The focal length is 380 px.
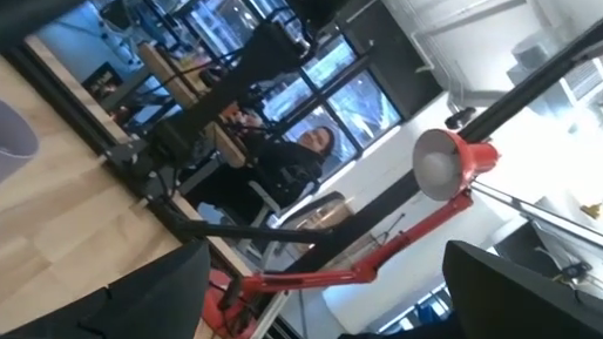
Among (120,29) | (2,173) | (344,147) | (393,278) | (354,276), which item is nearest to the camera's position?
(2,173)

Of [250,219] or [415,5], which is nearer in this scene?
[250,219]

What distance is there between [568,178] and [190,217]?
11.943ft

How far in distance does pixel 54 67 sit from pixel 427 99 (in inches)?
190.53

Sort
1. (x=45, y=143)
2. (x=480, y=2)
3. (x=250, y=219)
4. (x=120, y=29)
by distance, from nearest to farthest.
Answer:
1. (x=45, y=143)
2. (x=250, y=219)
3. (x=480, y=2)
4. (x=120, y=29)

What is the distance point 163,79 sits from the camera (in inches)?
75.31

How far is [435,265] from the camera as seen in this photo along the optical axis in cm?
455.4

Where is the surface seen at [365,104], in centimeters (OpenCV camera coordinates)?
(83.4, -83.8, 501.3)

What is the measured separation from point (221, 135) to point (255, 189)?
0.379 metres

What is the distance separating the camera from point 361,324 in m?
4.551

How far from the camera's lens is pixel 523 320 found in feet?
0.245

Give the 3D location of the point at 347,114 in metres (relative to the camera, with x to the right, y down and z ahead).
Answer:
(0.601, -0.713, 4.989)

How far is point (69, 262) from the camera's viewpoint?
0.455 m

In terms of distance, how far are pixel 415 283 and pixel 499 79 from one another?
2.485 metres

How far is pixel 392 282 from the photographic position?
15.088 ft

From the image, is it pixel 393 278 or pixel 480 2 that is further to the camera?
pixel 393 278

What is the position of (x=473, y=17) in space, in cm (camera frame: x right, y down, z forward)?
(166.1, -147.2, 371.8)

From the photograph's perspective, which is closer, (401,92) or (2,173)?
(2,173)

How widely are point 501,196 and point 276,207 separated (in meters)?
2.931

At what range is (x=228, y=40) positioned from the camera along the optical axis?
426.7 cm

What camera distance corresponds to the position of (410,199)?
75.3 centimetres

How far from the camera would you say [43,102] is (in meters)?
0.668

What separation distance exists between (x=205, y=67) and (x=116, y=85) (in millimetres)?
584
